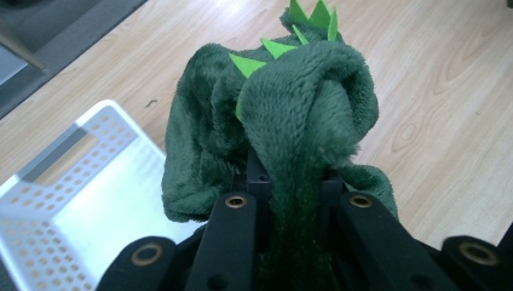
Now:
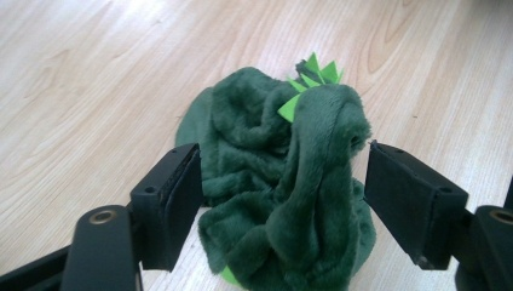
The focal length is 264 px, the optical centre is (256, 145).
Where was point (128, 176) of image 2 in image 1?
hidden
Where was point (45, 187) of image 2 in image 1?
hidden
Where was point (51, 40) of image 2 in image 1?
[224, 30]
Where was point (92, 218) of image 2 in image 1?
on the gripper
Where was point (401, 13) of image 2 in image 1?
[478, 41]
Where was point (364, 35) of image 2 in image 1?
[447, 53]
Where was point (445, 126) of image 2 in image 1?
[501, 123]
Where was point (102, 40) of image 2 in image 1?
[258, 34]
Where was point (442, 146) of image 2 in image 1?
[495, 136]
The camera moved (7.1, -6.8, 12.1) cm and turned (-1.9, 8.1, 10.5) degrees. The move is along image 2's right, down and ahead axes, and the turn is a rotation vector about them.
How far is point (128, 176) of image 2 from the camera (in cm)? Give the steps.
Match in image 1: hidden, so can't triangulate
Estimated depth ≈ 21.9 cm
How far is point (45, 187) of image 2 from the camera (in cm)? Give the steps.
Match in image 1: hidden, so can't triangulate
Estimated depth ≈ 22.0 cm
